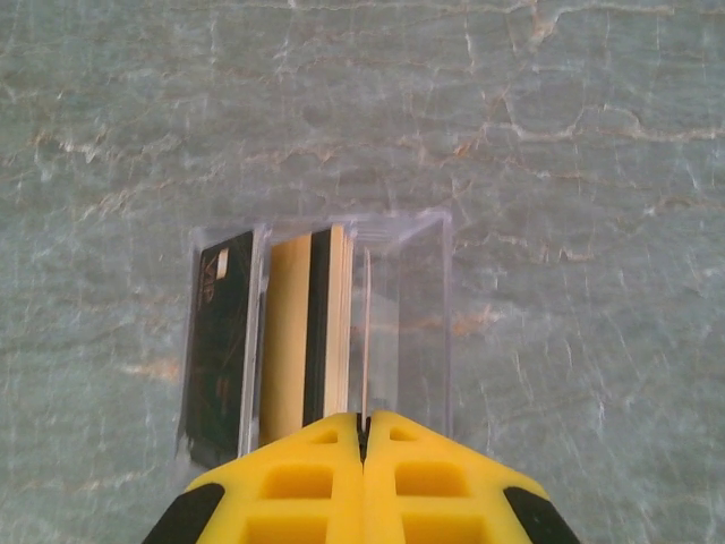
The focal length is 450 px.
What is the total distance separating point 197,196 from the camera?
22.7cm

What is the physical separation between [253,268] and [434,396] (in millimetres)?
100

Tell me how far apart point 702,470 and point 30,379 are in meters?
0.312

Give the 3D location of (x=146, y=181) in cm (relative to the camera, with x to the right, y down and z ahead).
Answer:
(-10.9, -4.7, 23.0)

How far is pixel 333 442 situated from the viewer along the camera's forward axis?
7.9cm

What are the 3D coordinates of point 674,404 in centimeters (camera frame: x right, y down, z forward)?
(14.2, 5.8, 19.7)

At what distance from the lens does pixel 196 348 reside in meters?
0.195

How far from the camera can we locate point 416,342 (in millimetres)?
208

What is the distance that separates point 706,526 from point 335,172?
227 millimetres

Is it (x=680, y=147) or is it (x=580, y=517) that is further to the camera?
(x=680, y=147)

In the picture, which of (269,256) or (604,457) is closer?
(269,256)

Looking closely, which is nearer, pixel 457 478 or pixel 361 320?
pixel 457 478

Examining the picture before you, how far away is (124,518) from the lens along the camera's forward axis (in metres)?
0.201

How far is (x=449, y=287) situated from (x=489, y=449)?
0.075 metres

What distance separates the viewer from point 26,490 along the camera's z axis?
0.205 meters

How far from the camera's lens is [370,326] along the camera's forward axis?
0.687ft

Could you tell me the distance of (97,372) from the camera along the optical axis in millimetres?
213

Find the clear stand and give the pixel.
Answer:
(402, 307)
